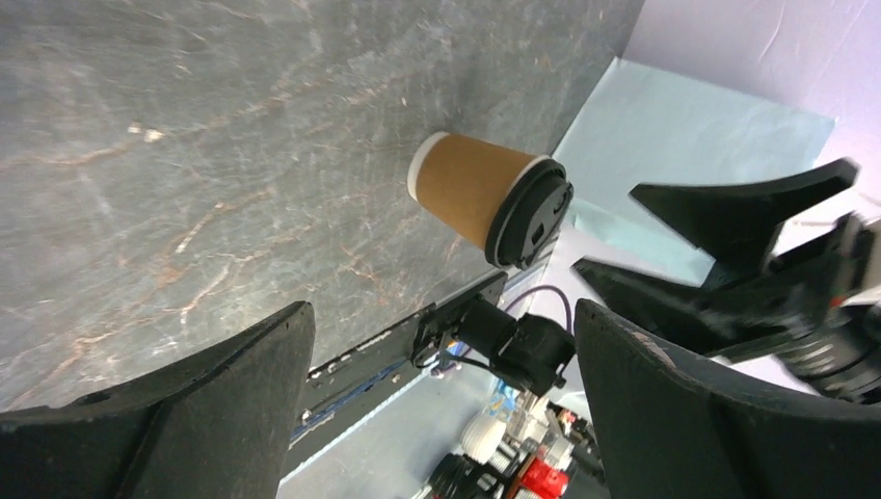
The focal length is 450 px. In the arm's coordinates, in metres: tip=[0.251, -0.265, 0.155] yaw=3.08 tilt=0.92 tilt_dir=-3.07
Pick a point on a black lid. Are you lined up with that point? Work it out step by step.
Black lid: pixel (533, 207)
Spot straight below the gripper: (200, 160)
Error right in the image ≈ 0.149 m
Error up in the image ≈ -0.073 m
Image right, in the arm's axes = (cos(yaw), sin(yaw)) = (cos(3.08), sin(3.08)) = (-0.998, 0.062)
Image up, in the arm's axes = (-sin(yaw), cos(yaw)) = (-0.062, -0.998)
Move = error right · image right + error up · image up = 0.149 · (-0.998, 0.062) + (-0.073) · (-0.062, -0.998) = (-0.144, 0.082) m
Target = tip + move = (0.251, -0.265) + (-0.144, 0.082) = (0.107, -0.183) m
Distance to move = √((-0.144)² + 0.082²) = 0.166 m
Lined up (within 0.02 m)? 0.166 ≥ 0.02, so no
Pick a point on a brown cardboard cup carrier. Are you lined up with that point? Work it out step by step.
Brown cardboard cup carrier: pixel (494, 189)
Spot straight below the gripper: (200, 160)
Error right in the image ≈ 0.143 m
Error up in the image ≈ -0.068 m
Image right, in the arm's axes = (cos(yaw), sin(yaw)) = (cos(3.08), sin(3.08)) = (-0.998, 0.062)
Image up, in the arm's axes = (-sin(yaw), cos(yaw)) = (-0.062, -0.998)
Move = error right · image right + error up · image up = 0.143 · (-0.998, 0.062) + (-0.068) · (-0.062, -0.998) = (-0.138, 0.077) m
Target = tip + move = (0.251, -0.265) + (-0.138, 0.077) = (0.113, -0.188) m
Distance to move = √((-0.138)² + 0.077²) = 0.158 m
Lined up (within 0.02 m)? 0.158 ≥ 0.02, so no
